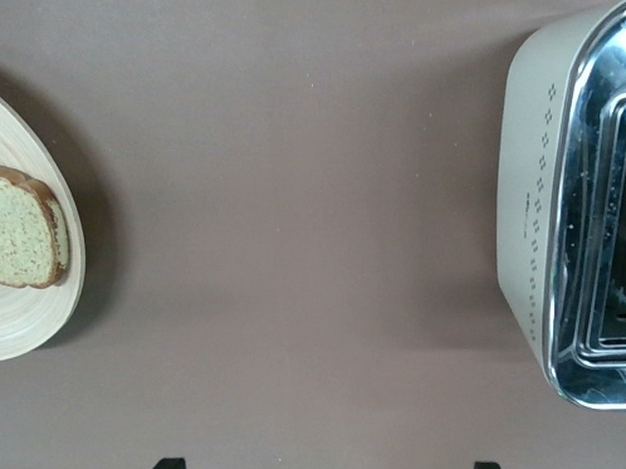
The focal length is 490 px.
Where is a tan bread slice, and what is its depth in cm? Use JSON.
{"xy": [15, 245], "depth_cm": 43.9}
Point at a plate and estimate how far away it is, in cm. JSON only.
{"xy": [6, 321], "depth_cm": 49.6}
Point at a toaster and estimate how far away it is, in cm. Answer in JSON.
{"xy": [593, 82], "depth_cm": 24.4}
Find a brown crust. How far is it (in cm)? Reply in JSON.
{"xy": [34, 186], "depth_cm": 41.5}
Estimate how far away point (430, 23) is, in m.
0.394
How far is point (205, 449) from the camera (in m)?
0.586
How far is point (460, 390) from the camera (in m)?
0.537
